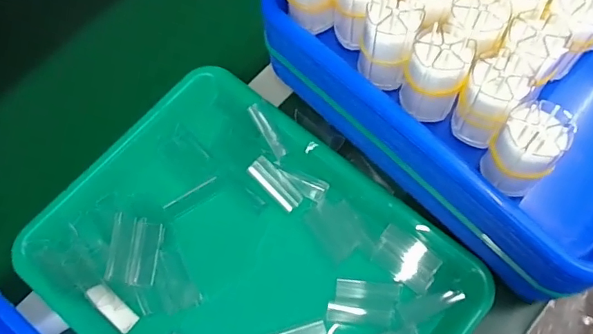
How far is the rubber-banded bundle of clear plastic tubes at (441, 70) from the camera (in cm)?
33.2
